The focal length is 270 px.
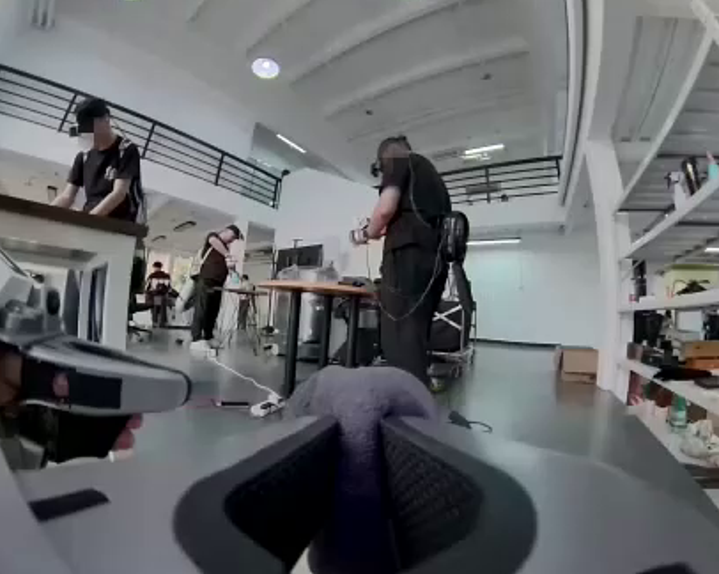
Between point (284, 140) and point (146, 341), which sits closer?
point (146, 341)

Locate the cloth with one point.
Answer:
(353, 404)

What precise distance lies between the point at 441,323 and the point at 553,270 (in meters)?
3.756

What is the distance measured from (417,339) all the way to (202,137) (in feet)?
19.422

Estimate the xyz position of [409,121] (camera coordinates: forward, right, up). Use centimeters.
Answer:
(637.8, 135.7, 441.0)

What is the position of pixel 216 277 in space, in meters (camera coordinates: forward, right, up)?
(3.122, -1.797, 0.121)

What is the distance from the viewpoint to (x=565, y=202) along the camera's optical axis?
3.739 meters

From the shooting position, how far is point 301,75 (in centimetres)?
511.4

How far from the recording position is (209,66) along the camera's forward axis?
425.8 centimetres

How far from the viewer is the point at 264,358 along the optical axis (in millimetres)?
2762

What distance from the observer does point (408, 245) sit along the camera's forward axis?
1.313m

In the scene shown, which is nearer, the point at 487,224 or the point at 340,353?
the point at 340,353

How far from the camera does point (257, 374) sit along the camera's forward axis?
2117 mm

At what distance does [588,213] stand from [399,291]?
448.6 centimetres

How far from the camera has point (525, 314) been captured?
5061 millimetres

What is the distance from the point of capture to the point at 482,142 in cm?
669.9

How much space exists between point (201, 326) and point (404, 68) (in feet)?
20.557

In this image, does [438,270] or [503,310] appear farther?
[503,310]
